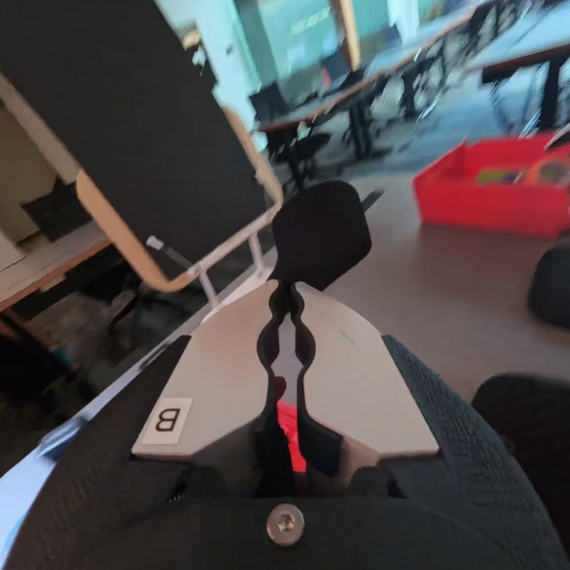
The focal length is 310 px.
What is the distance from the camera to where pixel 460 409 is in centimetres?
7.0

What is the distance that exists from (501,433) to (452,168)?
0.65 m

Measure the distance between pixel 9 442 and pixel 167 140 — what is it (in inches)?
84.62

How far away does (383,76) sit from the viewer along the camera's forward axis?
3117mm

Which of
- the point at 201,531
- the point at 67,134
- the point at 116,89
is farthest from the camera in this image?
the point at 116,89

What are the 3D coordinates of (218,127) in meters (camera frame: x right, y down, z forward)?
(-0.128, -0.298, 0.627)

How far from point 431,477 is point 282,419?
39.8cm

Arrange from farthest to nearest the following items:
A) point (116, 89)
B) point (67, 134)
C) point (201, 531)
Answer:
1. point (116, 89)
2. point (67, 134)
3. point (201, 531)

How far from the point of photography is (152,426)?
6.7 cm

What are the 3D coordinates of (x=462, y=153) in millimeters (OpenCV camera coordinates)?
(424, -310, 774)

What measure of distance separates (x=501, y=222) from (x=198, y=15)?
5886 mm

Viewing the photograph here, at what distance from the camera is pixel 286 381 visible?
49.6 centimetres

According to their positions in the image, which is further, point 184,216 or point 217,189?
point 217,189

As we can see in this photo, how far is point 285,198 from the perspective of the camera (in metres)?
3.55

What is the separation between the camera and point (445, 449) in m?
0.06

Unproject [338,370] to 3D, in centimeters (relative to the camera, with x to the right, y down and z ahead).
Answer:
(1.4, 2.3, 8.1)

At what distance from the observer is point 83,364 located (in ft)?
7.17

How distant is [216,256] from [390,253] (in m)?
0.37

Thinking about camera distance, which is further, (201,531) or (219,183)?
(219,183)

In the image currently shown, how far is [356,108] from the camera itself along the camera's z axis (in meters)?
3.42

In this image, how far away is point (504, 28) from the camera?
501.2cm

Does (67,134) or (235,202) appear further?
(235,202)

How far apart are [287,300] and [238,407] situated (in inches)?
2.28
